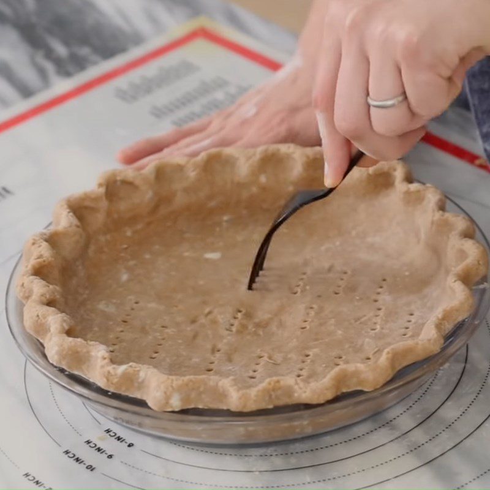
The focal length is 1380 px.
### Which one is closer up, the spot at (207,2) or the black fork? Use a full sentence.
Looking at the spot at (207,2) and the black fork, the camera sits closer to the black fork.

### what depth is the silver ring located at (387,101) at
Use a full sentence.
The silver ring located at (387,101) is at a depth of 0.698 metres.

### What depth would a depth sensor at the camera report for the spot at (302,400)? Use a full sentence.
The distance from the camera to the spot at (302,400) is 0.654 metres.

### Going by depth from the camera, is the spot at (55,165) the nearer one relative to the spot at (231,259)?
no

### How long would a straight line from the silver ring located at (387,101) to the spot at (231,259) be? Use a full sentence.
The actual distance between the silver ring located at (387,101) and the spot at (231,259) is close to 0.149 metres.

### Tell me the distance between the spot at (302,400) and the black fork located at (287,214). Use a full sentence.
distance from the spot at (302,400) to the black fork located at (287,214) is roughly 0.148 metres

